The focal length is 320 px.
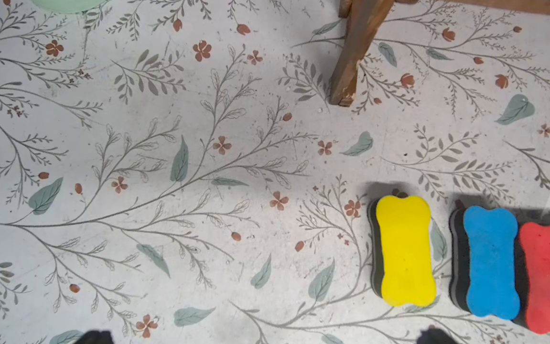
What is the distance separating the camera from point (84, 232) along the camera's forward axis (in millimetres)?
246

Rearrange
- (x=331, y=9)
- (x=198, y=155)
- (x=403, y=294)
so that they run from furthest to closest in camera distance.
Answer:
(x=331, y=9), (x=198, y=155), (x=403, y=294)

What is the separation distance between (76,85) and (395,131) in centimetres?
26.7

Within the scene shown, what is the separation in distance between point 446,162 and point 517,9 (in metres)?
0.14

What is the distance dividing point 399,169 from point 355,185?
0.122ft

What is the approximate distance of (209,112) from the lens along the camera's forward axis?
26.2cm

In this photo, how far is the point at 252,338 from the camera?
0.24 meters

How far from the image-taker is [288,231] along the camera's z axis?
9.90 inches

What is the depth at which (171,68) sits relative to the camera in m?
0.27

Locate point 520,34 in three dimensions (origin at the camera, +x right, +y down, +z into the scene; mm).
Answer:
(206, -109, 279)

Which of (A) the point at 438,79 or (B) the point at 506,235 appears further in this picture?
(A) the point at 438,79

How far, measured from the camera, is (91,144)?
0.26 meters

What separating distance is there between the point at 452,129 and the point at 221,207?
7.65 inches

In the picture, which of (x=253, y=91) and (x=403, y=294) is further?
(x=253, y=91)

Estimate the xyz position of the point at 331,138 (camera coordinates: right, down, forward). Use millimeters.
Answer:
(45, -25, 262)

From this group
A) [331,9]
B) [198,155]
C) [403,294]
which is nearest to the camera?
[403,294]

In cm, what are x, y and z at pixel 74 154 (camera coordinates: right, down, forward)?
(-16.4, -1.3, 25.4)

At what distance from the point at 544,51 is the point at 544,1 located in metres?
0.19

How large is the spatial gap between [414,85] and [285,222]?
150mm

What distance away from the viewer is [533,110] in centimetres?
27.1

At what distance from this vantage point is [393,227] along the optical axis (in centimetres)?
23.5

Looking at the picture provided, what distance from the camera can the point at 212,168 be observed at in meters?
0.26
